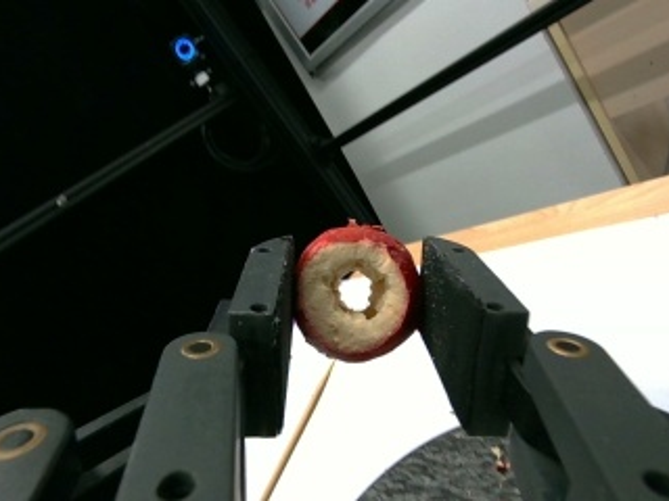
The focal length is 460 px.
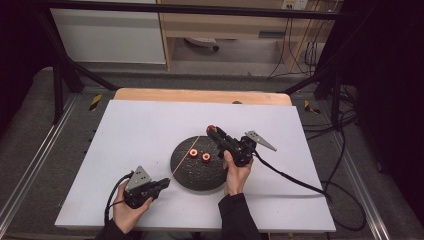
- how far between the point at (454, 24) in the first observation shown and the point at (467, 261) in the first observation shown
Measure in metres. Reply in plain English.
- Taking depth into account, the point at (454, 24) in the first observation shown and the point at (467, 261) in the first observation shown are 1.44 m apart.
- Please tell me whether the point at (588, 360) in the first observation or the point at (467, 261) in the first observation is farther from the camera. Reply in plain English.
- Of the point at (588, 360) in the first observation and the point at (467, 261) in the first observation, the camera is farther from the point at (467, 261) in the first observation.
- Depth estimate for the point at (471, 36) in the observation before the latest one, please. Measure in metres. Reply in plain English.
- Relative to the camera, the point at (471, 36) in the observation before the latest one sits at a depth of 1.32 m.
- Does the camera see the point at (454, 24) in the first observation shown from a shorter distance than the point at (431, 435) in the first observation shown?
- no
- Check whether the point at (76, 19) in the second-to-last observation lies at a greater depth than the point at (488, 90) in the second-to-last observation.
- no
